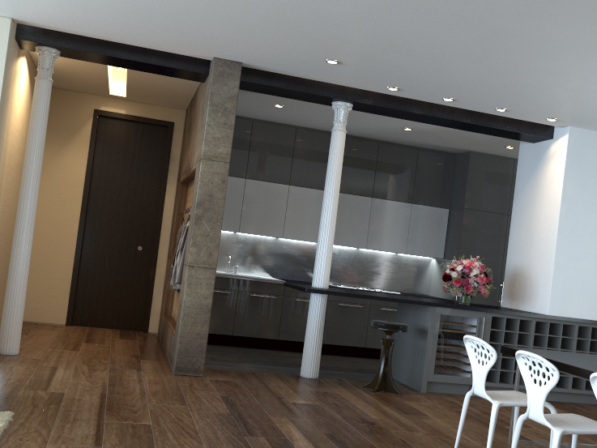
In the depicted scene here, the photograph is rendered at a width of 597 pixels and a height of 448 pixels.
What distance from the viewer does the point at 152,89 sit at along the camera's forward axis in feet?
28.3

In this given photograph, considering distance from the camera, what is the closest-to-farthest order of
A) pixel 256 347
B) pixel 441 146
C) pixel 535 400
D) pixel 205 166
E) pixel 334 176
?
pixel 535 400
pixel 205 166
pixel 334 176
pixel 256 347
pixel 441 146

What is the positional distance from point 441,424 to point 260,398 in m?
1.53

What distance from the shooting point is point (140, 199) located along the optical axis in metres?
9.58

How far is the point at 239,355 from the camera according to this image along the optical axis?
8.46 meters

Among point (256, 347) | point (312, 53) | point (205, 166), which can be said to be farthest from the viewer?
point (256, 347)

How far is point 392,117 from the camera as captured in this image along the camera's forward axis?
8.48 m

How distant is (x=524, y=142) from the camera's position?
8591mm

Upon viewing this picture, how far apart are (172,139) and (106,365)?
148 inches

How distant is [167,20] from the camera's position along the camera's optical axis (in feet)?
19.4

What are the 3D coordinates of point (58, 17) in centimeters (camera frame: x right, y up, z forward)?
(-203, 175, 620)

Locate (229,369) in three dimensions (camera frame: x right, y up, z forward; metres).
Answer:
(-0.71, -1.49, 7.38)

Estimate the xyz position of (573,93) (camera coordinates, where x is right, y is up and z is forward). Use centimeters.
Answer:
(248, 118, 647)

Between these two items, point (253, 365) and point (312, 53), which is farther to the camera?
point (253, 365)

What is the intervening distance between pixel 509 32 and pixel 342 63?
175 centimetres

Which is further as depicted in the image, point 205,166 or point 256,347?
point 256,347

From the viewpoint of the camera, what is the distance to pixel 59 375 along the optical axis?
6.03 m

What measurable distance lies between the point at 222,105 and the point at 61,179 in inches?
134

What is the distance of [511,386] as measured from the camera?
757cm

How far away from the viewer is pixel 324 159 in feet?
32.3

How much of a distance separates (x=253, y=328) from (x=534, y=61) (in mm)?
4985

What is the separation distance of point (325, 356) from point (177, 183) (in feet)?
9.72

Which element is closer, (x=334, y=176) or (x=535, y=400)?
(x=535, y=400)
